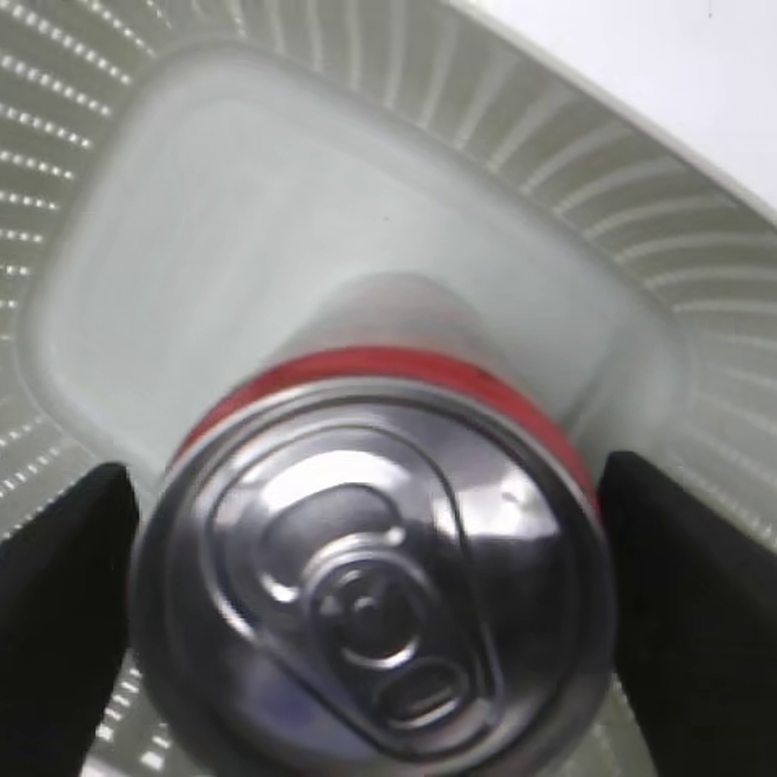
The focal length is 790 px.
[INFO] measured depth of the cola @ x=373, y=585 (centimeters): 9.0
